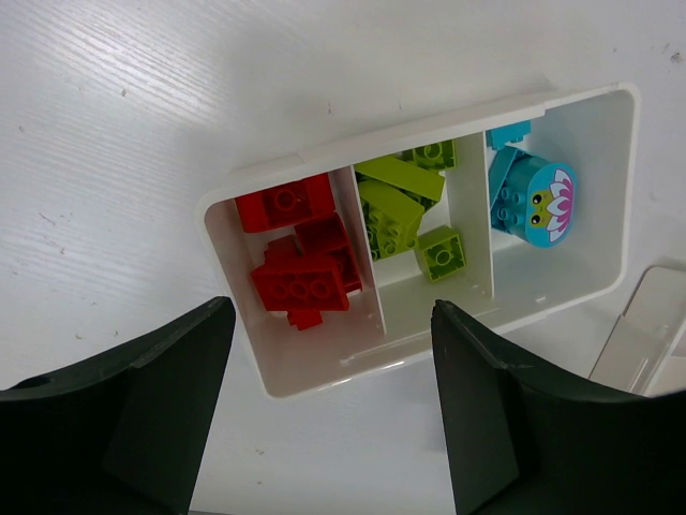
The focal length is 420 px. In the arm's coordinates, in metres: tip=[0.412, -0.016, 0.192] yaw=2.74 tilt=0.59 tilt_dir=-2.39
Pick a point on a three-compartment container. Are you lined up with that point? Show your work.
Three-compartment container: pixel (512, 283)
Where the gripper would land: (281, 220)
Offset right in the image ≈ 0.175 m
Offset up in the image ≈ -0.060 m
Image right, in the arm's axes = (cos(yaw), sin(yaw)) = (cos(2.74), sin(2.74)) = (-0.920, 0.391)
Image up, in the arm's axes = (-sin(yaw), cos(yaw)) = (-0.391, -0.920)
Move = offset right · image right + offset up · image up = 0.175 · (-0.920, 0.391) + (-0.060) · (-0.391, -0.920) = (-0.138, 0.124) m
Goal = tip + move = (0.412, -0.016) + (-0.138, 0.124) = (0.274, 0.108) m
Distance to move = √((-0.138)² + 0.124²) = 0.186 m
Lined up (within 0.02 m)? 0.186 ≥ 0.02, so no
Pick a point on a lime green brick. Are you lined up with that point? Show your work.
Lime green brick: pixel (440, 252)
Where the gripper would land: (281, 220)
Offset right in the image ≈ 0.124 m
Offset up in the image ≈ -0.039 m
Image right, in the arm's axes = (cos(yaw), sin(yaw)) = (cos(2.74), sin(2.74)) = (-0.920, 0.391)
Image up, in the arm's axes = (-sin(yaw), cos(yaw)) = (-0.391, -0.920)
Move = offset right · image right + offset up · image up = 0.124 · (-0.920, 0.391) + (-0.039) · (-0.391, -0.920) = (-0.099, 0.084) m
Goal = tip + move = (0.412, -0.016) + (-0.099, 0.084) = (0.313, 0.068) m
Distance to move = √((-0.099)² + 0.084²) = 0.130 m
Lined up (within 0.02 m)? 0.130 ≥ 0.02, so no
